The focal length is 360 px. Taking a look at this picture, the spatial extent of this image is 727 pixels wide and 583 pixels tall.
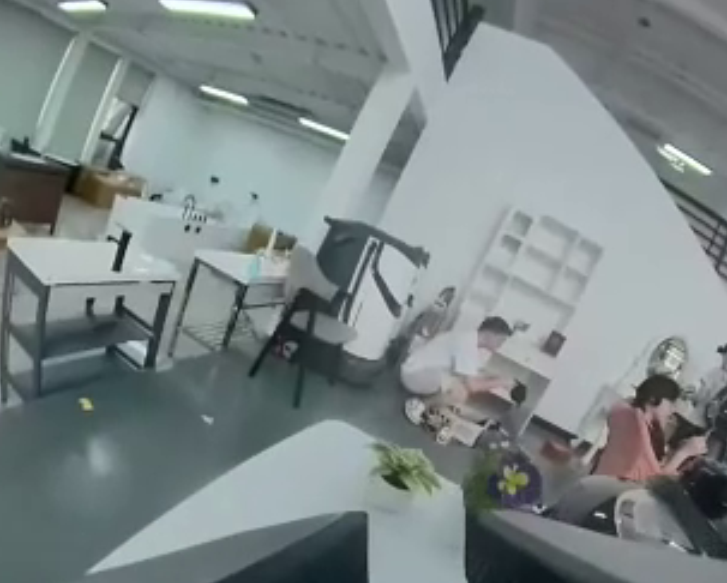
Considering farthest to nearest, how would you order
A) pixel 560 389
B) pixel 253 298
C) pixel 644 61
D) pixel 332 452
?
pixel 644 61
pixel 560 389
pixel 253 298
pixel 332 452

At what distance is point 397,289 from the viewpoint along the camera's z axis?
2455mm

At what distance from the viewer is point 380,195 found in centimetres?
613.0

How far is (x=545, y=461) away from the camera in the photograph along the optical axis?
8.302 feet

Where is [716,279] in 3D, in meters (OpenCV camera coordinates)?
(3.599, -0.220, 2.727)

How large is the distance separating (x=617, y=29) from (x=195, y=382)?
7.333 m

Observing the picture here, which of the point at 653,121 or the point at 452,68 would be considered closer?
the point at 452,68

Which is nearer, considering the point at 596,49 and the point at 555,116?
the point at 555,116

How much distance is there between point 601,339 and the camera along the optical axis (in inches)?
120.84

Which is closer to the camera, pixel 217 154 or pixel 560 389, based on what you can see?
pixel 560 389

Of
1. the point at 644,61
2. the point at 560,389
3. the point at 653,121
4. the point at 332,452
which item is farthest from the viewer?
the point at 653,121

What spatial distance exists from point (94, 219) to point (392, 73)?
4681 mm

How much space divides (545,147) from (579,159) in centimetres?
35.6

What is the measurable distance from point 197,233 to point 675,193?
6940mm

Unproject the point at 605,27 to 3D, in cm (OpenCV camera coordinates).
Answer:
(377.2, -451.3, 453.5)

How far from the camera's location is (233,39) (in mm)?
3948

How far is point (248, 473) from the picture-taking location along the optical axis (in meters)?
0.385

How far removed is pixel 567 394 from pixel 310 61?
14.208 feet

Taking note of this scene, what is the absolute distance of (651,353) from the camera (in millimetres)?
2917

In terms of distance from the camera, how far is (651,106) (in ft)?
17.793

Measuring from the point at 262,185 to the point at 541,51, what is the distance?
5.058 meters

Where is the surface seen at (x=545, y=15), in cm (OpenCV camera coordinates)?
(297.6, -495.1, 511.1)

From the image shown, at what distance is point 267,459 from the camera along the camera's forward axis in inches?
16.60
